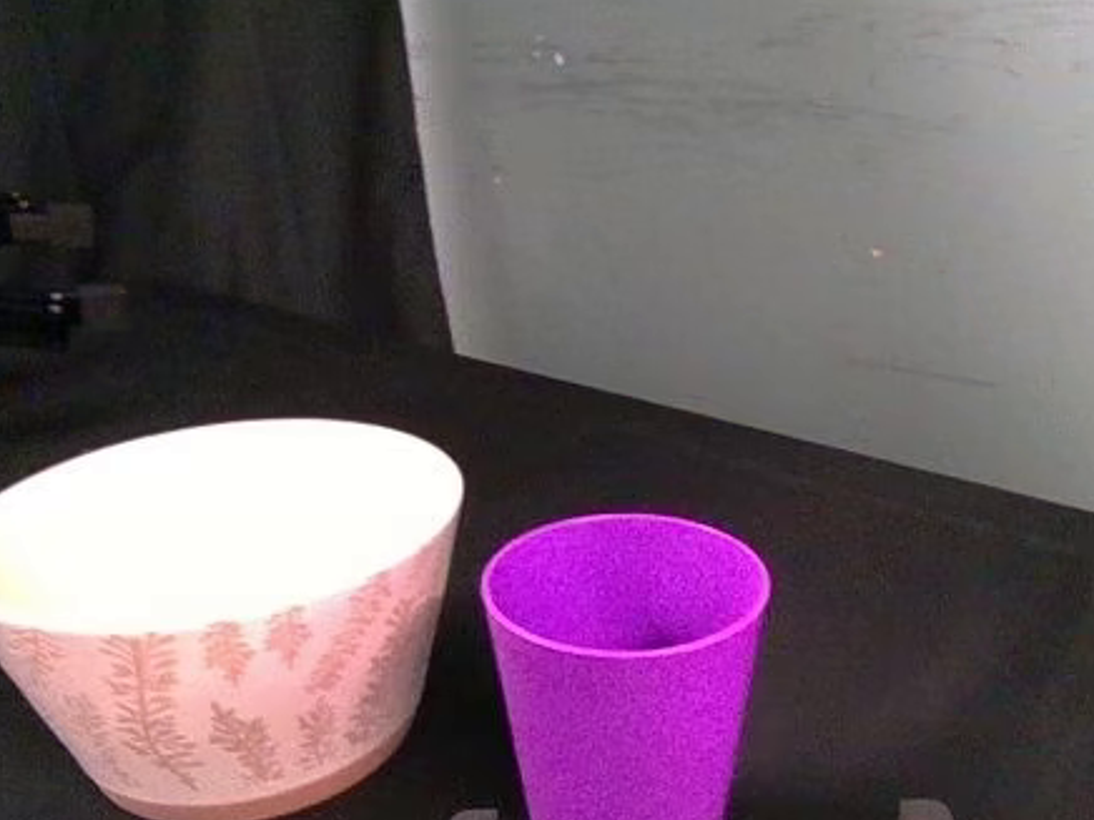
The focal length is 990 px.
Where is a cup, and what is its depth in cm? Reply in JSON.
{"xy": [623, 618], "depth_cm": 26.0}
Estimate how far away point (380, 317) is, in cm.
97.1
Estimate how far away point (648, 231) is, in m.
0.890
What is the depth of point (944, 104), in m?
0.700
